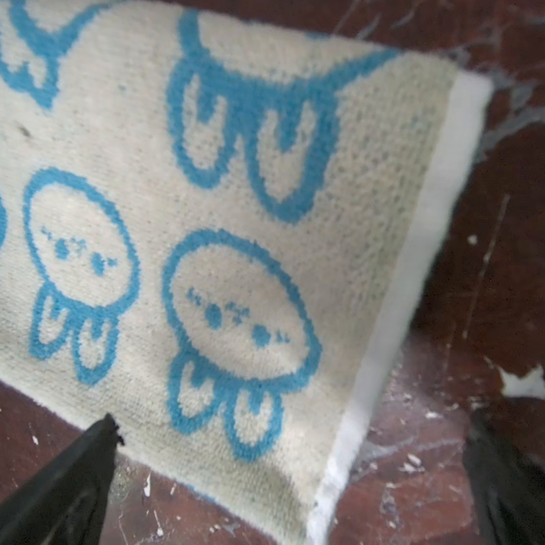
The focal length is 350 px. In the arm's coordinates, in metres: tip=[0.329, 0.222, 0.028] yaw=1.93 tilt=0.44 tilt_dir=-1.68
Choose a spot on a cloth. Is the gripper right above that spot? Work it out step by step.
Cloth: at (155, 189)
Spot straight below the gripper: (287, 423)
Offset right in the picture ≈ -0.038 m
Offset up in the picture ≈ 0.060 m
Picture right, in the arm's axes = (cos(yaw), sin(yaw)) = (cos(1.93), sin(1.93)) = (-0.352, 0.936)
Picture up, in the arm's axes = (-sin(yaw), cos(yaw)) = (-0.936, -0.352)
Move = offset right * picture right + offset up * picture up = -0.038 * (-0.352, 0.936) + 0.060 * (-0.936, -0.352) = (-0.043, -0.057) m
Target = tip + move = (0.329, 0.222) + (-0.043, -0.057) = (0.286, 0.165) m
Distance to move = sqrt((-0.043)^2 + (-0.057)^2) = 0.071 m
Lined up (within 0.02 m)? 0.071 >= 0.02, so no
